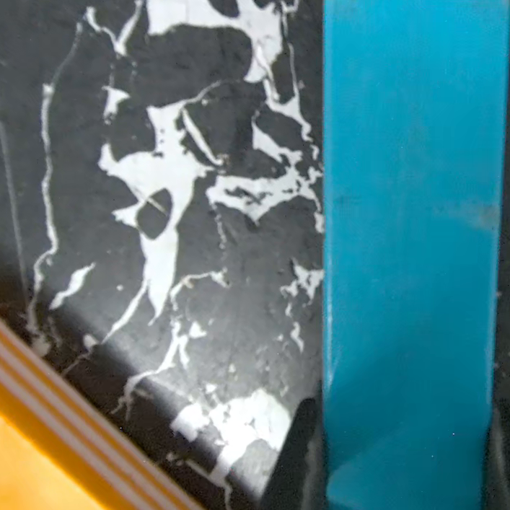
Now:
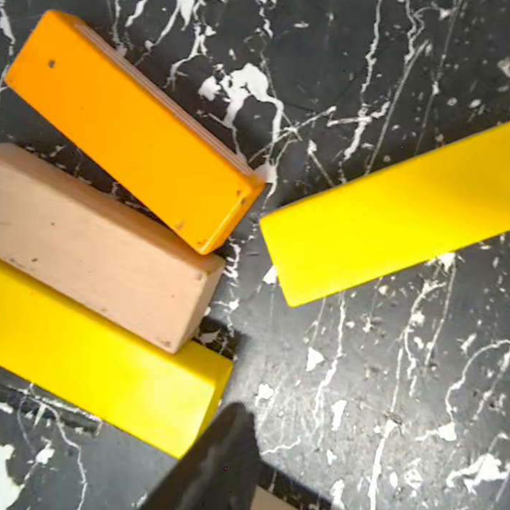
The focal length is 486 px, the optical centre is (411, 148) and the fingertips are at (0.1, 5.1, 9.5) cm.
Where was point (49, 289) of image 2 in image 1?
out of view
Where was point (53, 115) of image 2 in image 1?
out of view
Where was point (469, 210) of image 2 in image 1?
out of view
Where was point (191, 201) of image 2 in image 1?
out of view
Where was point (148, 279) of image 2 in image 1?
out of view
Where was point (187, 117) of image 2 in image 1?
[146, 471]
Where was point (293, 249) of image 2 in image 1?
out of view
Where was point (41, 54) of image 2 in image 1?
out of view
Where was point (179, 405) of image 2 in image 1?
out of view
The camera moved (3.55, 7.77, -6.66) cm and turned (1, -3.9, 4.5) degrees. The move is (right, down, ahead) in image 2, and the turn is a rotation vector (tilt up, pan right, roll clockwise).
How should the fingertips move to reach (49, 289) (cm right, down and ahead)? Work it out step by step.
Same point in image 1: out of view, so can't triangulate
Estimated depth: about 16.6 cm
Right of the camera: about -12.4 cm
Down from the camera: about 4.5 cm
From the fingertips = (right, down, depth) - fingertips = (-12.4, 4.5, 16.6) - (0.1, 5.1, 9.5) = (-12.5, -0.6, 7.1) cm
Between the fingers? no
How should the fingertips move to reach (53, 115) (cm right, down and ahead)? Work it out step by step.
Same point in image 1: out of view, so can't triangulate
Estimated depth: about 16.1 cm
Right of the camera = (x - centre x) * depth / focal length = (53 - 411) * 16.1 / 486 = -11.9 cm
Down from the camera = (y - centre y) * depth / focal length = (115 - 148) * 16.1 / 486 = -1.1 cm
From the fingertips = (right, down, depth) - fingertips = (-11.9, -1.1, 16.1) - (0.1, 5.1, 9.5) = (-12.0, -6.2, 6.6) cm
Between the fingers? no
